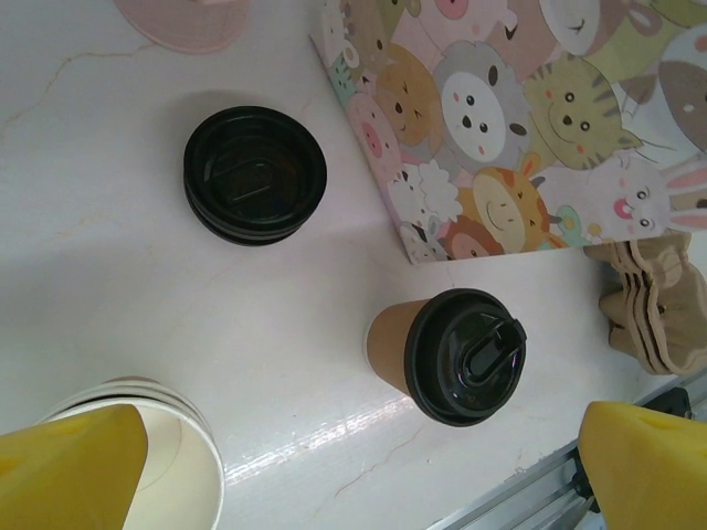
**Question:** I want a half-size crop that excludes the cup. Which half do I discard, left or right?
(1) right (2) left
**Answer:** (2)

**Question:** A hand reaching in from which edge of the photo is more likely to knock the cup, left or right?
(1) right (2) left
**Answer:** (2)

